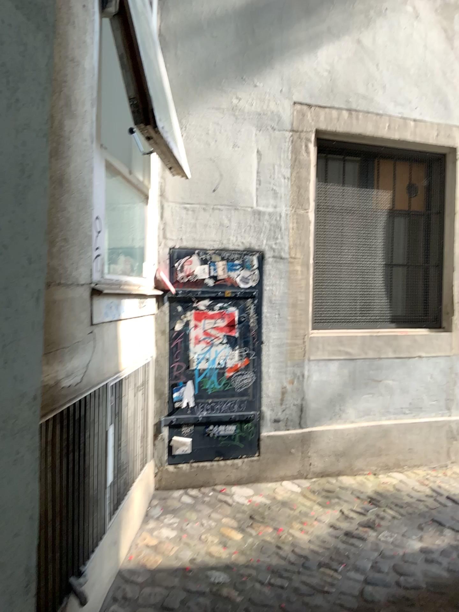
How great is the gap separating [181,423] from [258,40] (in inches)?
91.3

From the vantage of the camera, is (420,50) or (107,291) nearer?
(107,291)

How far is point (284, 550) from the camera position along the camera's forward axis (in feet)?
7.94

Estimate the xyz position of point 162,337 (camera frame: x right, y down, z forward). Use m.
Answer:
(-0.39, 0.19, 2.97)

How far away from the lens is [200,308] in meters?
3.00

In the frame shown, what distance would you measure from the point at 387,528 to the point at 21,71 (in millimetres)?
2601

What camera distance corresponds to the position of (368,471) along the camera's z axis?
337 centimetres

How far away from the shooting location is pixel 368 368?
3.40 m

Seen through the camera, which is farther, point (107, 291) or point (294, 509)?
point (294, 509)

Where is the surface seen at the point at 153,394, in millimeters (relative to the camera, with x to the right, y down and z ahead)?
(-439, 512, 2896)

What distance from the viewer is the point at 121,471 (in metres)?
2.25

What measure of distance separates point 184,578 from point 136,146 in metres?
2.23

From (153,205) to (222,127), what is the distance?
0.64 metres

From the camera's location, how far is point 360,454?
3383 millimetres

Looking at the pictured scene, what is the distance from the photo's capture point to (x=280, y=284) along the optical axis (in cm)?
318

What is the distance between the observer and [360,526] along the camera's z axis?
2668 millimetres

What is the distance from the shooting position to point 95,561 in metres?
1.92

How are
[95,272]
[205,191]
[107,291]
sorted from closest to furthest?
[95,272] < [107,291] < [205,191]

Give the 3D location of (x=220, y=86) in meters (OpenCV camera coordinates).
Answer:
(-0.06, -1.28, 3.00)

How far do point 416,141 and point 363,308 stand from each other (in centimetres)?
118

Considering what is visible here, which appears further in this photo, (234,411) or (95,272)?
(234,411)

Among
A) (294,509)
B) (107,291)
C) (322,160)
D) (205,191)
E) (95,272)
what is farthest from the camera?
(322,160)

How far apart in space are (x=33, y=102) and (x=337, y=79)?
252 cm
